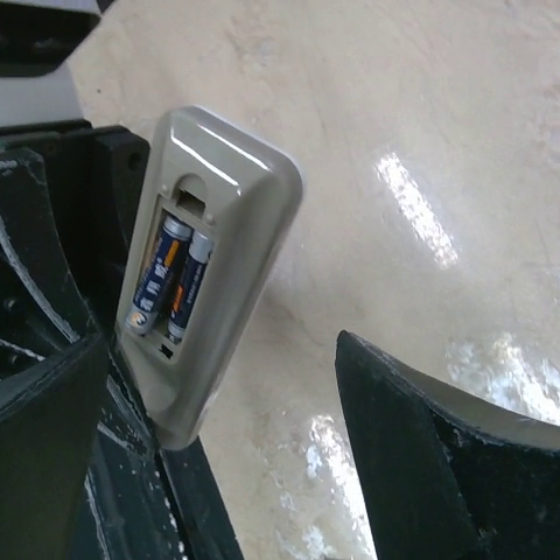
The span of the remote control at pixel column 215, row 233 from edge to edge is 1.8 inches.
